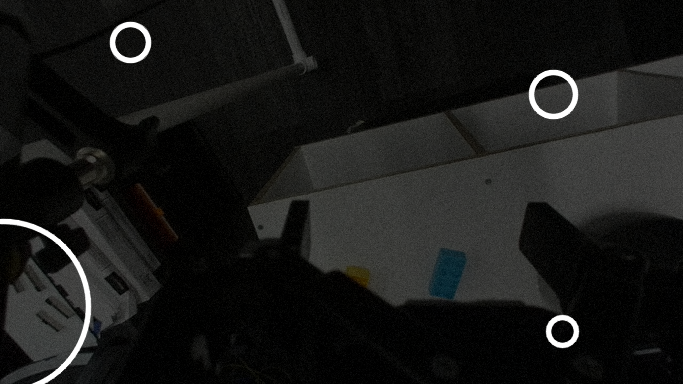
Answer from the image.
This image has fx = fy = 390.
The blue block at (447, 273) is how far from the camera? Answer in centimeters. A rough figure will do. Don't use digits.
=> fifty centimetres
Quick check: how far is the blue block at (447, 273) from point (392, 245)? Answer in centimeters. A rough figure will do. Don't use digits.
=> eight centimetres
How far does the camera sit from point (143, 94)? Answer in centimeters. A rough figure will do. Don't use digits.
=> one hundred thirty-one centimetres
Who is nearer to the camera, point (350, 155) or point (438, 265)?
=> point (438, 265)
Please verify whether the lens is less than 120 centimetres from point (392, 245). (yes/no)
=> yes
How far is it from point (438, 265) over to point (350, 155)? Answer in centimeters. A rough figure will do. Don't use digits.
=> thirty-three centimetres
